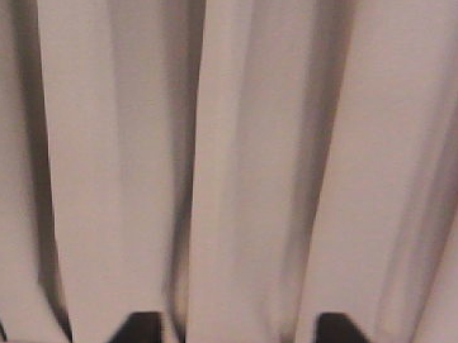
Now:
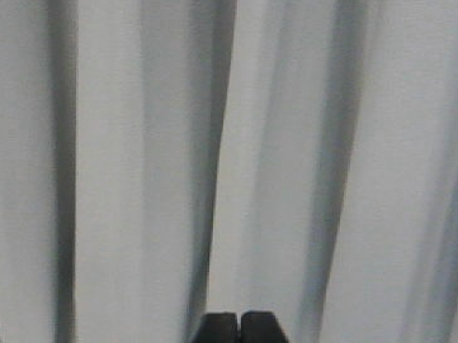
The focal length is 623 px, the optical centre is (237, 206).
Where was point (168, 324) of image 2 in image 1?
[152, 261]
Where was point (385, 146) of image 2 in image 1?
[376, 83]
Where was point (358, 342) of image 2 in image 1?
[344, 278]
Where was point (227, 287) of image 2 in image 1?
[210, 227]
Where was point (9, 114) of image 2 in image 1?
out of view
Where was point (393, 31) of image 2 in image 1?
out of view
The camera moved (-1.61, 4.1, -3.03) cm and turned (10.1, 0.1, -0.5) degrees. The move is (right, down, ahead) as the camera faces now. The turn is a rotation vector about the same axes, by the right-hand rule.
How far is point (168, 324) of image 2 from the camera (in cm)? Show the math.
In image 1: (152, 261)
Lens distortion: small
With the camera's turn undone = (152, 261) rotated by (-10.1, -0.1, 0.5) degrees = (147, 374)
Disparity in y = 374 − 324 = 50 px
Pixels from centre = 374 − 206 = 168 px
Depth = (focal length × move down − pixels from centre × move ahead) / disparity = (623 × 4.1 − 168 × (-3.03)) / 50 = (2554.3 − (-509.04)) / 50 = 3063.34 / 50 = 61.3 cm
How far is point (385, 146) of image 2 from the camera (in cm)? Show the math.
In image 1: (376, 83)
Lens distortion: small
With the camera's turn undone = (376, 83) rotated by (-10.1, -0.1, 0.5) degrees = (373, 196)
Disparity in y = 196 − 146 = 50 px
Pixels from centre = 196 − 206 = -10 px
Depth = (focal length × move down − pixels from centre × move ahead) / disparity = (623 × 4.1 − (-10) × (-3.03)) / 50 = (2554.3 − 30.3) / 50 = 2524 / 50 = 50.5 cm
